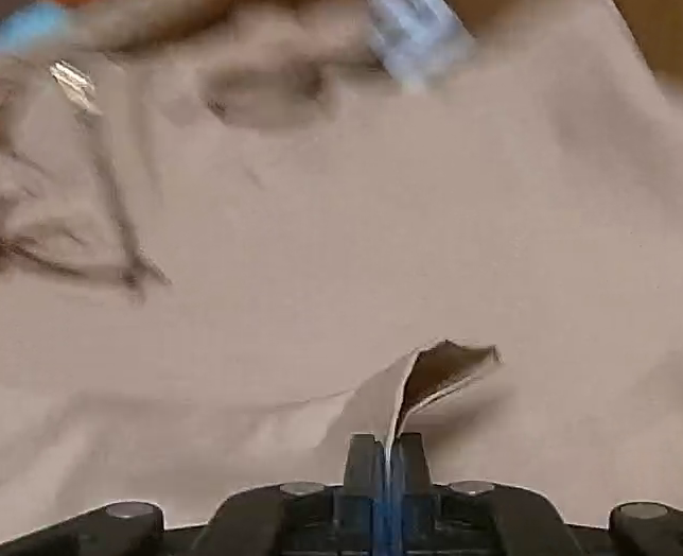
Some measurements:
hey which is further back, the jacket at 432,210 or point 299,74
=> point 299,74
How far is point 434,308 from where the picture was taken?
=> approximately 28.2 centimeters
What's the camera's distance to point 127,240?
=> approximately 40.0 centimeters
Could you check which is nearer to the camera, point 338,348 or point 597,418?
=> point 597,418
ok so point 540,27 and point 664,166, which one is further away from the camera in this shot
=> point 540,27
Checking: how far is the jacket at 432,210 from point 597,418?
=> approximately 13.7 centimeters
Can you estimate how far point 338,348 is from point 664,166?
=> approximately 13.6 centimeters
